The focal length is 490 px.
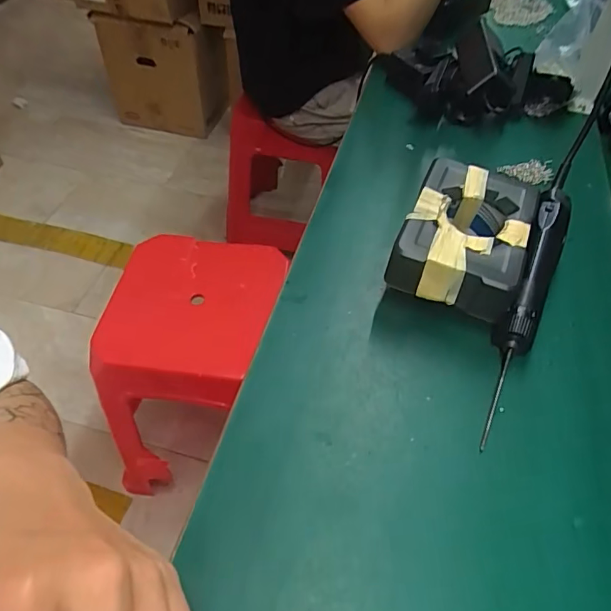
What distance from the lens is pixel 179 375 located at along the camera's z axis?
0.75 m

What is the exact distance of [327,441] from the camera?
39.1cm

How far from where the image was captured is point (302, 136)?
1.15 metres

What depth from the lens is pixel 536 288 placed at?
1.499 feet

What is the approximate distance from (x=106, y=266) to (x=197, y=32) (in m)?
0.94

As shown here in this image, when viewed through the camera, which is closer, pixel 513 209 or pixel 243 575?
pixel 243 575

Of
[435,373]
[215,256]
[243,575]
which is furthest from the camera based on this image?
[215,256]

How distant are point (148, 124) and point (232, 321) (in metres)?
1.76

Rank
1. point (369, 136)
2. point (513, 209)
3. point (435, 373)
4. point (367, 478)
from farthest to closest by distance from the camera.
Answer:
point (369, 136), point (513, 209), point (435, 373), point (367, 478)

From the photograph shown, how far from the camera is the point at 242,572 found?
323mm

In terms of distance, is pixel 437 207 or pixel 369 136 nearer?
pixel 437 207

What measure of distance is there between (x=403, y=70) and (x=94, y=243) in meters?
1.15

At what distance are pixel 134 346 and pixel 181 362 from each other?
86 millimetres

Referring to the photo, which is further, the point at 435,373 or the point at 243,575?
the point at 435,373

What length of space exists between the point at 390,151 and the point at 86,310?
1.09 metres

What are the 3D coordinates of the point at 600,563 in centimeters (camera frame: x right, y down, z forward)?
(21.1, 18.5, 34.8)

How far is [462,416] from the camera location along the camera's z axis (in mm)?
406

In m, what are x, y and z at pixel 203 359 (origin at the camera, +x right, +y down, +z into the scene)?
(-0.159, 0.084, 0.763)

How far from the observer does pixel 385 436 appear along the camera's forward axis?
399 mm

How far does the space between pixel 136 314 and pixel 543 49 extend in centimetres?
78.5

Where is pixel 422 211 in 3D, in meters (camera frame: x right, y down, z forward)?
(0.112, -0.090, 0.466)

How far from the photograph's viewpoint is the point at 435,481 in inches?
14.86

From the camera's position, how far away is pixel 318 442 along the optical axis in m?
0.39
